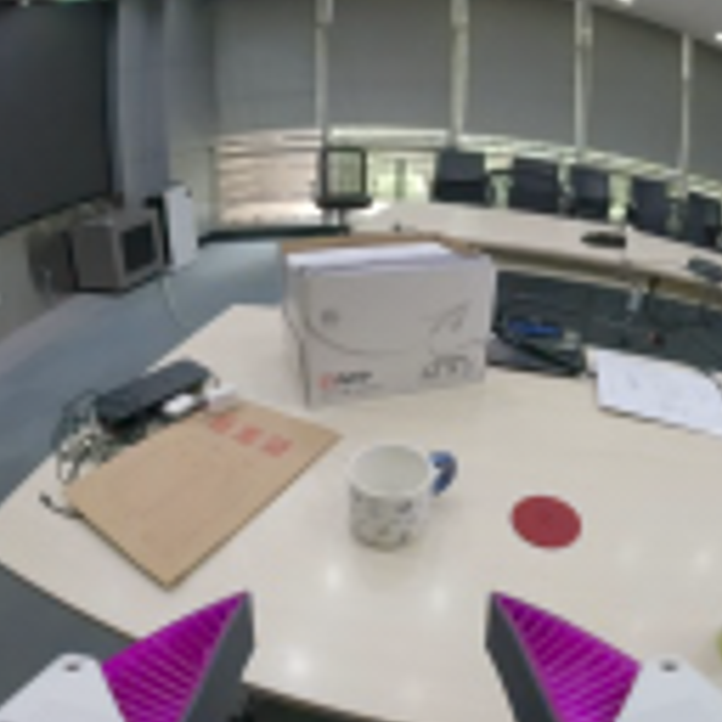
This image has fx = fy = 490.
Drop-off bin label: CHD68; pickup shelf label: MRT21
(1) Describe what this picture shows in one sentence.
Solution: A gripper with purple ridged pads faces a pale table holding a mug, a red disc, a brown envelope and a white box, in a meeting room with dark chairs in the background.
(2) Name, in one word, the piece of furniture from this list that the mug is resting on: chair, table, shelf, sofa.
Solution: Table
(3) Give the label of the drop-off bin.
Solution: The drop-off bin label is CHD68.
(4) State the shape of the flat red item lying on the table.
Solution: The flat red item is round.
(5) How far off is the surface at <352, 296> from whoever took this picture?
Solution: Around 0.710 metres
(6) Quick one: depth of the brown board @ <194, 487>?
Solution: Around 0.601 metres
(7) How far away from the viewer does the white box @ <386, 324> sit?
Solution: Around 0.745 metres
